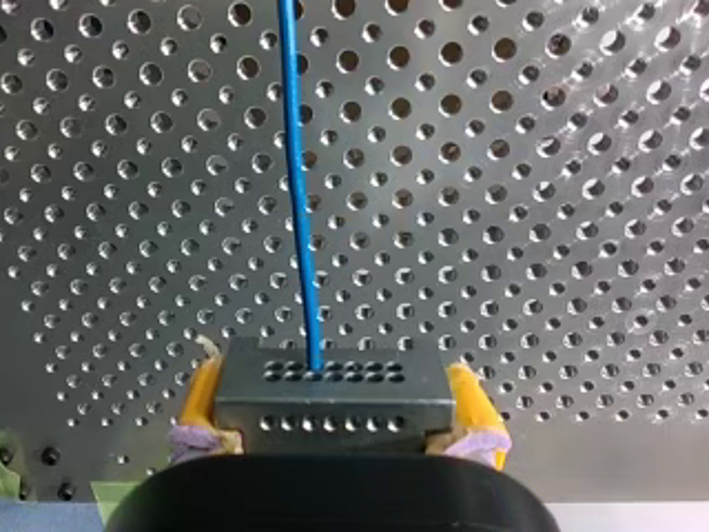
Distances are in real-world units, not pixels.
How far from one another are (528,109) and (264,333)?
6.45 inches

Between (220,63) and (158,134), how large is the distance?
0.138 feet

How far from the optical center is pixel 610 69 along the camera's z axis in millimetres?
265

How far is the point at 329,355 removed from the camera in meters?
0.125

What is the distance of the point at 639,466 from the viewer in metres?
0.373

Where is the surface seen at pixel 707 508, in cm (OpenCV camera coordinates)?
(20.4, 14.0, 39.1)

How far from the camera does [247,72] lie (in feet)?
0.891

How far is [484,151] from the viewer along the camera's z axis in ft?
0.930

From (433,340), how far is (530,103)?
123 mm

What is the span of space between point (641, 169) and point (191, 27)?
0.192m

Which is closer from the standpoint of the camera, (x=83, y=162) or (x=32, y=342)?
(x=83, y=162)

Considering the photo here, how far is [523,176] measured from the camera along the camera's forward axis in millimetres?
289

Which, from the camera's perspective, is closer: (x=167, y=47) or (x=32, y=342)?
(x=167, y=47)

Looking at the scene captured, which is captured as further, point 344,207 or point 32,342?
point 32,342

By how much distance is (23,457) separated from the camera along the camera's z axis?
15.37 inches

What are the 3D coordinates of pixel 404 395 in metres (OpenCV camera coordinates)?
(0.009, 0.023, 0.116)

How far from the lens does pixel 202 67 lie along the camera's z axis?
270mm

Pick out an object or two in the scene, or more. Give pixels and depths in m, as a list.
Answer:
- rigid connector (333, 384): 0.118 m
- table (574, 220): 0.298 m
